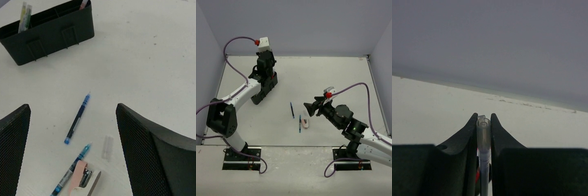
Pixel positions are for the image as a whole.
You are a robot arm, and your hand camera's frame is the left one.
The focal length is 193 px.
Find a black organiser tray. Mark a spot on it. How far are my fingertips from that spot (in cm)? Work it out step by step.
Where the fingertips would meet: at (73, 105), depth ≈ 14.9 cm
Black organiser tray: at (56, 34), depth ≈ 48.1 cm
Ahead = object depth - fingertip depth = 48.1 - 14.9 = 33.2 cm
Right of the fingertips ≈ -4.4 cm
Down from the fingertips ≈ -13.6 cm
Straight-line distance = √(ahead² + right² + down²) = √(33.2² + (-4.4)² + (-13.6)²) = 36.1 cm
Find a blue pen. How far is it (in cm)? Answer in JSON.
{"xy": [77, 117], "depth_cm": 39.7}
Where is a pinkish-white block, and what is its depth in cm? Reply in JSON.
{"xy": [86, 183], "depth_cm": 30.8}
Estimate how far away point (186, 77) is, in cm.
40.6
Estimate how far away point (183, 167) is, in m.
0.060
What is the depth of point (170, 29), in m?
0.491
